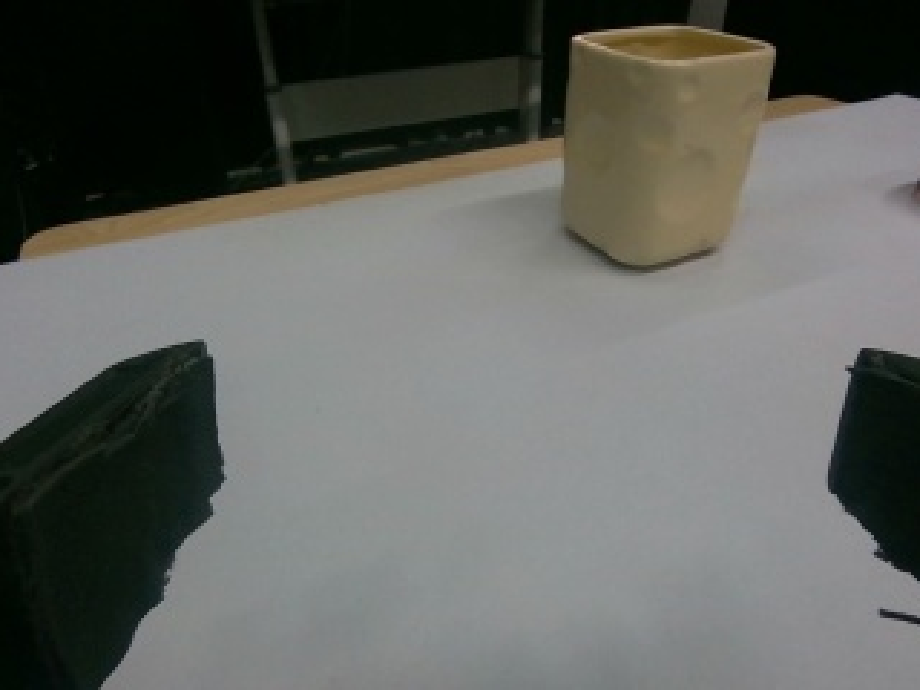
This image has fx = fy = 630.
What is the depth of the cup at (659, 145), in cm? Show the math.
True size: about 9.8 cm
Edge pixels: (565, 138), (751, 153)
Size in the image = sqrt((751 - 565)^2 + (153 - 138)^2) = 187 px
Distance from the camera = focal length * true size / size in the image = 630 * 9.8 / 187 = 33.0 cm
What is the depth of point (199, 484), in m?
0.08
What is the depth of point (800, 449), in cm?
24.0
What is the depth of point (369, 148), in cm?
179.2
